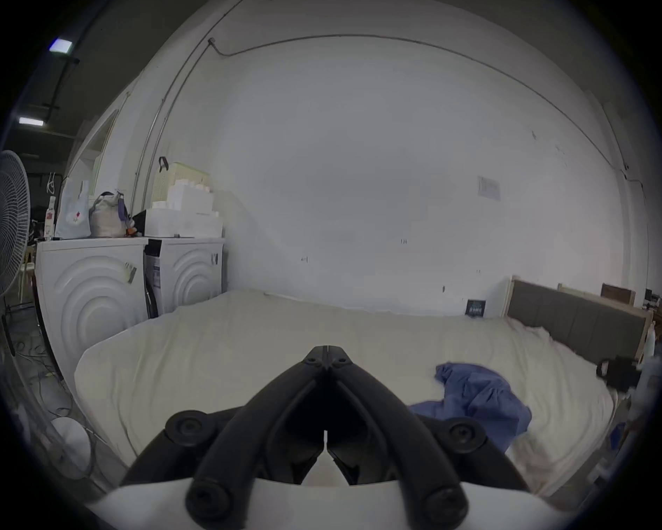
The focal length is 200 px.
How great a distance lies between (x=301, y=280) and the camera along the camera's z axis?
4.435ft

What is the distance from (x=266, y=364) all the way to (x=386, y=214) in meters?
1.109

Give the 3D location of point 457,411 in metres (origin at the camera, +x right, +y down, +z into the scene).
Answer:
(0.318, 0.369, 0.341)

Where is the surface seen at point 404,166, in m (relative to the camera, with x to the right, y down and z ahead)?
(0.504, -0.678, 1.199)

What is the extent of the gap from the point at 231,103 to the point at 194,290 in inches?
68.18

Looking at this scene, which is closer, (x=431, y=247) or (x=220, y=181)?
(x=431, y=247)

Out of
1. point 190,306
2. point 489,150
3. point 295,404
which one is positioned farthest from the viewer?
point 489,150

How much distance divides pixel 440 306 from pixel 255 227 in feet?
4.743

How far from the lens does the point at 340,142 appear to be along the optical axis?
1241 mm

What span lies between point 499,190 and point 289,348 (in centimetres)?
175.6

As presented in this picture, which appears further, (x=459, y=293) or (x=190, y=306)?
(x=459, y=293)

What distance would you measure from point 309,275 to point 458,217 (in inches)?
44.12

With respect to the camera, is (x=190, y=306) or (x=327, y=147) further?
(x=327, y=147)

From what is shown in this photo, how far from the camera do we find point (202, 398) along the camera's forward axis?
0.330 meters

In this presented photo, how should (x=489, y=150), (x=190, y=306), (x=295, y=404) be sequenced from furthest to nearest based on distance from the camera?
(x=489, y=150), (x=190, y=306), (x=295, y=404)

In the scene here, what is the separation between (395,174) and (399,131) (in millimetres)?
366

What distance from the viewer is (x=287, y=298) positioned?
1207mm

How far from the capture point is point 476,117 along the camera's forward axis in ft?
3.464

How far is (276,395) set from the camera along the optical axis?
64 mm

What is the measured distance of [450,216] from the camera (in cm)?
118.6

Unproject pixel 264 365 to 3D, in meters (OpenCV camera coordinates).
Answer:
(-0.197, 0.298, 0.520)

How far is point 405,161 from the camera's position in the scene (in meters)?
1.194

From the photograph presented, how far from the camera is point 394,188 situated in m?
1.224
